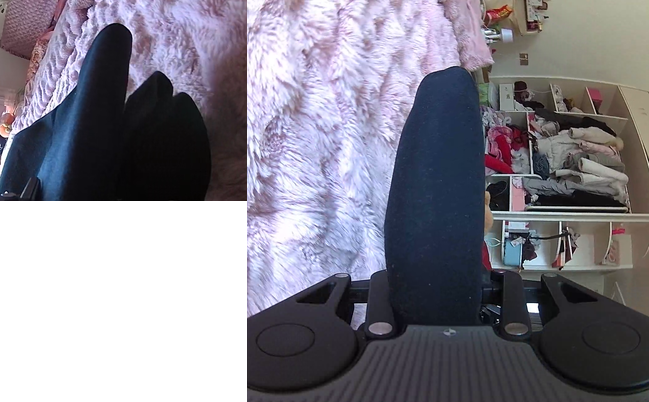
Need depth of the spot at <226, 75> from the camera.
=> around 18 cm
Okay, the spot at <165, 43> versus the spot at <4, 129>: which one's closer to the camera?
=> the spot at <165, 43>
Pick the farther one: the spot at <0, 41> or the spot at <217, 86>.
=> the spot at <0, 41>
How far back from the lens is the spot at <49, 98>?
=> around 110 cm
Let me know the depth of the spot at <38, 107>.
=> around 122 cm
Report the point-to-point distance between the spot at <38, 107> and the spot at <4, 129>.
=> around 88 cm
Can you estimate how far the spot at <217, 86> is from the spot at <0, 41>?
=> around 249 cm
